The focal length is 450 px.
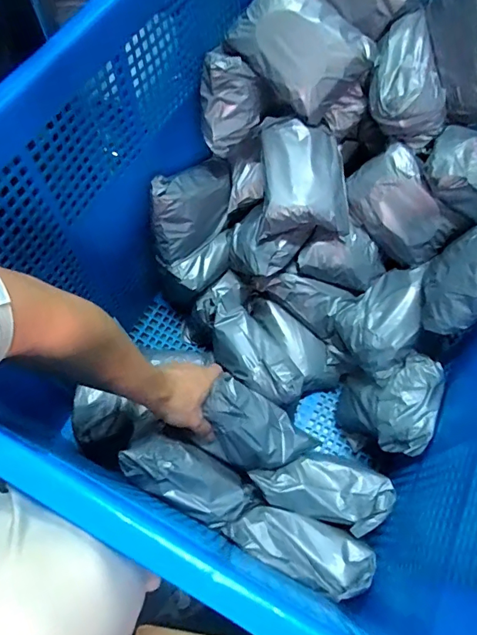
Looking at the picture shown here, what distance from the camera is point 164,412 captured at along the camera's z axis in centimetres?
54.2

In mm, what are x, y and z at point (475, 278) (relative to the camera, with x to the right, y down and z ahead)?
(289, -48, 551)

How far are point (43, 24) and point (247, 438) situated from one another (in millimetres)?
517

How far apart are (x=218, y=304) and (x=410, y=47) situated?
17.39 inches

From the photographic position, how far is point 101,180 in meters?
0.564

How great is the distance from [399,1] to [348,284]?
39.2 centimetres

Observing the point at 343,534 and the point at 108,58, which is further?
the point at 343,534

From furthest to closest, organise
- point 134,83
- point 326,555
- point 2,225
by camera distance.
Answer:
point 326,555 > point 134,83 > point 2,225

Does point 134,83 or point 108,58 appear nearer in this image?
point 108,58

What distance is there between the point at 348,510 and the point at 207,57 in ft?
2.165

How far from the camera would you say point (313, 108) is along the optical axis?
641 mm

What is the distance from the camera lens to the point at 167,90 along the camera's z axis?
1.974 feet

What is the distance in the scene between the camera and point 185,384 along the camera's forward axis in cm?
57.0

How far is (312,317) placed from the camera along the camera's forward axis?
2.419ft

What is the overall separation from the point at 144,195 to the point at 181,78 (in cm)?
16.7

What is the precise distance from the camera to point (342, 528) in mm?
626

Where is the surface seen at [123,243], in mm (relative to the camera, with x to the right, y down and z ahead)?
(-169, -109, 660)

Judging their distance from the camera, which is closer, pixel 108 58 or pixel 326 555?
pixel 108 58

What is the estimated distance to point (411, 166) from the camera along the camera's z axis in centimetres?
62.6

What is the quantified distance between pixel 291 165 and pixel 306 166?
0.024 m

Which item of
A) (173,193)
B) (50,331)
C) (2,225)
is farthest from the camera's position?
(173,193)

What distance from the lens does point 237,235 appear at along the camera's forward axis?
2.380 ft

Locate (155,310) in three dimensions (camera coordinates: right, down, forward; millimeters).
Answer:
(-156, -14, 853)
